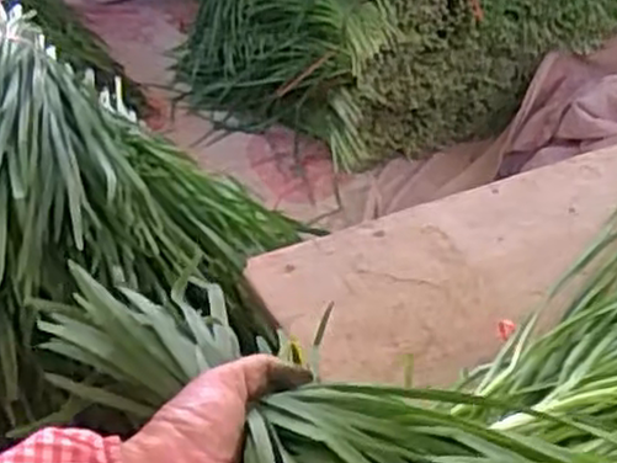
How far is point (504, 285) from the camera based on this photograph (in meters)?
0.646

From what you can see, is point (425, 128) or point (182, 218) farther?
point (425, 128)

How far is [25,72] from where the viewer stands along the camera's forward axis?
85.0 centimetres

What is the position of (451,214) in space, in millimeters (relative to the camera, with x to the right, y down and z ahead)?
(115, -13, 699)

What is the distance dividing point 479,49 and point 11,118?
794mm

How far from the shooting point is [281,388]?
0.411 meters

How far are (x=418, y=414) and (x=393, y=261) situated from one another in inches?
12.10

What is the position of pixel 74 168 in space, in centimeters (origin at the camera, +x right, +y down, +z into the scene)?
(-19.3, -5.4, 77.7)

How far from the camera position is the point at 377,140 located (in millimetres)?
1432

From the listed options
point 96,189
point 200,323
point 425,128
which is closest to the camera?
point 200,323

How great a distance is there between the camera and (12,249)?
721mm

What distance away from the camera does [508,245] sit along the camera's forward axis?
68.1cm

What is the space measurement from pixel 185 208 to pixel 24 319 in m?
0.174

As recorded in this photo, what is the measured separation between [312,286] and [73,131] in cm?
30.7

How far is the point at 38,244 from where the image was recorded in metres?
0.718

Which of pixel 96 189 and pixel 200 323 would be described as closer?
pixel 200 323

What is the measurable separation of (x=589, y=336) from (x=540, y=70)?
97.6cm

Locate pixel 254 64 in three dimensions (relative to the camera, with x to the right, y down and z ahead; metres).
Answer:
(-0.087, -0.281, 1.507)

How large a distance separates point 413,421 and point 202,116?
1.249 m

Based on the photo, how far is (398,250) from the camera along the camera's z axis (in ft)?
2.214

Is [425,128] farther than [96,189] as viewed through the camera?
Yes

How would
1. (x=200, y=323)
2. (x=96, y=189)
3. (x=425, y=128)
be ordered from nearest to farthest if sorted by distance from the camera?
(x=200, y=323) → (x=96, y=189) → (x=425, y=128)

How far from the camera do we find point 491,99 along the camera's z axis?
1438 mm
